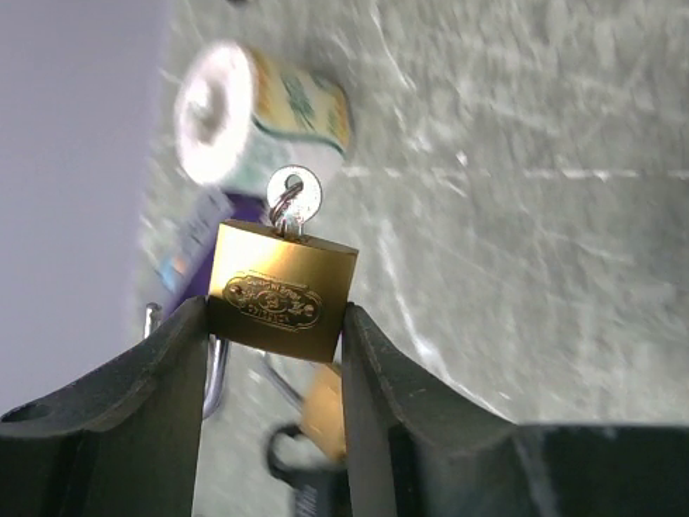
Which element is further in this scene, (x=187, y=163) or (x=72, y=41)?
(x=72, y=41)

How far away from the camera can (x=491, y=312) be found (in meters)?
0.324

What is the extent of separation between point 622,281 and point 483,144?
0.368ft

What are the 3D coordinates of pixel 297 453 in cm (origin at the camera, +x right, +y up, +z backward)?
(-3.7, -15.2, -42.9)

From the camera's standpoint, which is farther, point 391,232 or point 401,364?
point 391,232

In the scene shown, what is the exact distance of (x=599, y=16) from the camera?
0.293 metres

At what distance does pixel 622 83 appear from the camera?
0.283 m

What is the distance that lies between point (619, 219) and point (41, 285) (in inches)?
22.63

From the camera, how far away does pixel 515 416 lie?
30.9cm

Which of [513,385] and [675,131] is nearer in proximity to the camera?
[675,131]

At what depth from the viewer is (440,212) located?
353mm

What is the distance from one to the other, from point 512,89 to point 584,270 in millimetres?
113

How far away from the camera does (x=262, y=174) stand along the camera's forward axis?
0.380 metres

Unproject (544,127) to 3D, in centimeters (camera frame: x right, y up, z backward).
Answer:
(11.0, 7.2, -31.0)

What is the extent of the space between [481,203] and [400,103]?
3.91 inches

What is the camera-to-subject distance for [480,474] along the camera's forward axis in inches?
1.68

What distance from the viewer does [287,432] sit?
43.2 centimetres

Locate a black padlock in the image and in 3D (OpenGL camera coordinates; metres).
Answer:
[318,510], at (-0.018, -0.170, -0.370)
